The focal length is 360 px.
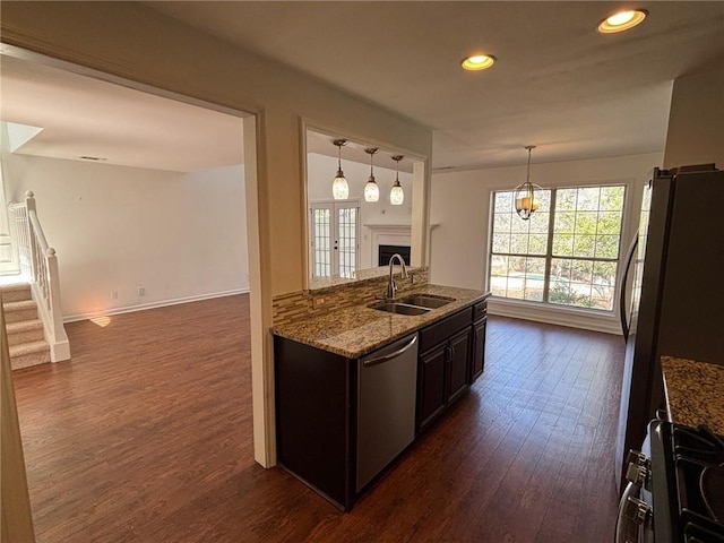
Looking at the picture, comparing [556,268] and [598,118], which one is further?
[556,268]

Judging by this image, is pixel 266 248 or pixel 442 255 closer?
pixel 266 248

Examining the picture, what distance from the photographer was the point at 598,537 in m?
1.77

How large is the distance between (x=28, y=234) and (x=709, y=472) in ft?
19.8

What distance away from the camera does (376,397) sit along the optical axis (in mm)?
1996

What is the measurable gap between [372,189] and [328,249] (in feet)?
16.6

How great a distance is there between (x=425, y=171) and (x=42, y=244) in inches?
170

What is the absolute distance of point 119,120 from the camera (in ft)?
9.54

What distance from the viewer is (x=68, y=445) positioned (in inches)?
97.3

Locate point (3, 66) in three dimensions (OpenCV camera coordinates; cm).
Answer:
(-187, -107, 188)

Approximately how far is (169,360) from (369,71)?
3.56 metres

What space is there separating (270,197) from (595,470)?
8.58 feet

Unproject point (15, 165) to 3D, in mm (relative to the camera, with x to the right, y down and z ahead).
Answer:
(-4707, -1436, 4875)

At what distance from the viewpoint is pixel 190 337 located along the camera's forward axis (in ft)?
15.5

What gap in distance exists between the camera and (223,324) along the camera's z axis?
211 inches

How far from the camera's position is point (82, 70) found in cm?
141

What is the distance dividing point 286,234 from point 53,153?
176 inches

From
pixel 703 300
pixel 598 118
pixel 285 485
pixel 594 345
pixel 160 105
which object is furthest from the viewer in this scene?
pixel 594 345

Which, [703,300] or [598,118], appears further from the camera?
[598,118]

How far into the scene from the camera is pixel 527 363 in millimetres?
3928

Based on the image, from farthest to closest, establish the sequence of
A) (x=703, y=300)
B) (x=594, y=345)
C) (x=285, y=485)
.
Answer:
(x=594, y=345), (x=285, y=485), (x=703, y=300)

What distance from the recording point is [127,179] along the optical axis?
5875 mm

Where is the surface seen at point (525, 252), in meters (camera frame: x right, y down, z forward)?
(2.62, -0.30, 5.77)
